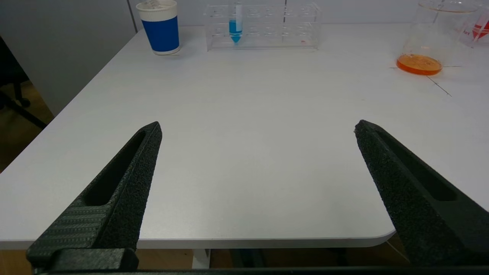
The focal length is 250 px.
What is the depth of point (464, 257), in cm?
6.2
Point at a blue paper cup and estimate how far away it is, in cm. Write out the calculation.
Position in the image: (158, 18)
Edge pixels: (144, 28), (177, 26)
Size in pixels = √((177 - 144)² + (28 - 26)²) = 33 px
Actual size ≈ 6.4 cm
Distance = focal length × actual size / size in pixels = 250 × 6.4 / 33 = 48.5 cm
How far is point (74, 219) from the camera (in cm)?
7.0
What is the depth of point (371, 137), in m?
0.107
